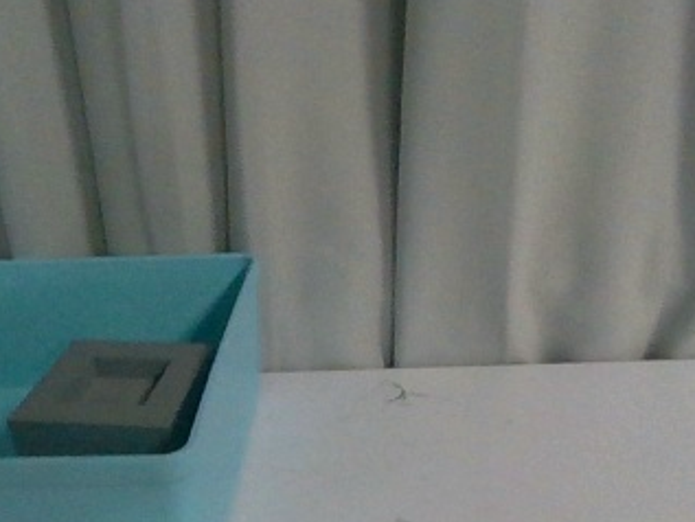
Find the distance between the spot at (439, 349) and the camera. Write numbers in words.
Sixty-four centimetres.
does the spot at (163, 31) exceed 23 centimetres in distance from the camera
Yes.
Estimate the camera's range to the spot at (612, 286). Write numbers in words.
Sixty-two centimetres.
If I'm looking through this camera, how far away is the spot at (20, 5)? Write numbers in words.
Fifty-five centimetres.
From this vantage point, how far off is the spot at (463, 437)? Write numbers in words.
Fifty-seven centimetres.
I want to know how far the spot at (634, 426) is from the camera. Write numbers in words.
Fifty-seven centimetres.
